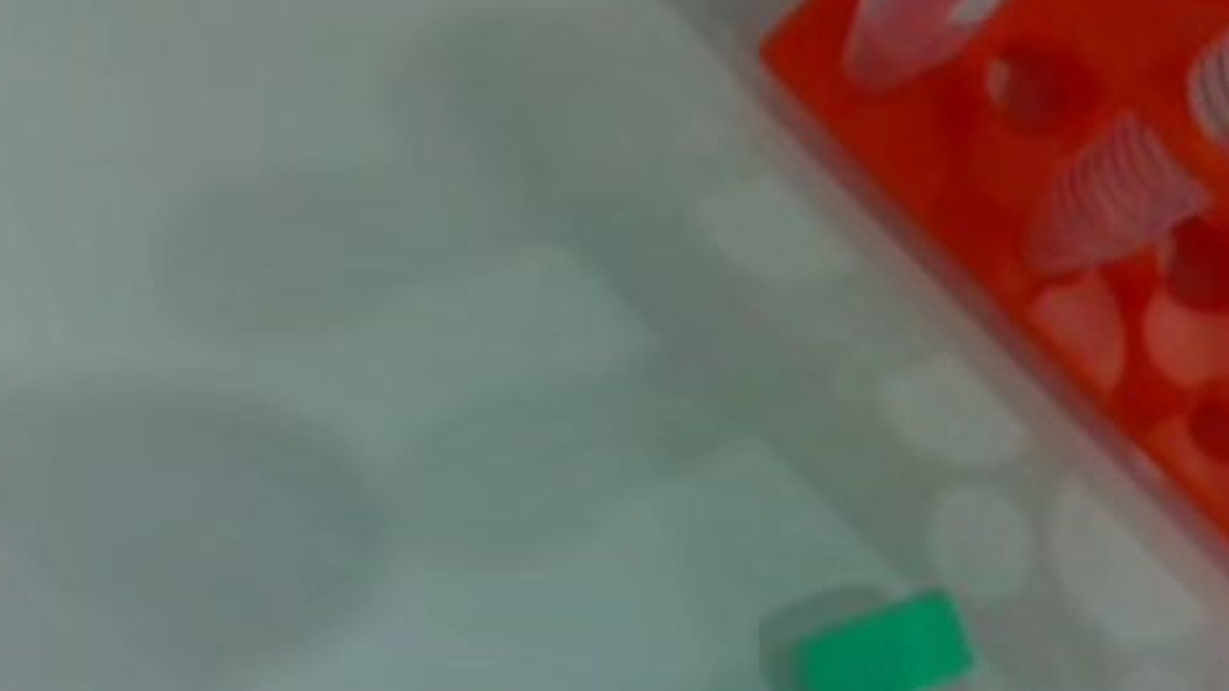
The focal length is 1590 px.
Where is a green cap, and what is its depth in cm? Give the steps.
Location: (906, 647)
Endpoints: (804, 685), (961, 628)
Span in pixels = sqrt((961 - 804)^2 + (685 - 628)^2) = 167 px
True span: about 2.1 cm
Distance = focal length * true span / span in pixels = 1590 * 2.1 / 167 = 20.0 cm
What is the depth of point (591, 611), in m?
0.204
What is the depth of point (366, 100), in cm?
20.9
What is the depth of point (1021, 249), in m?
0.228
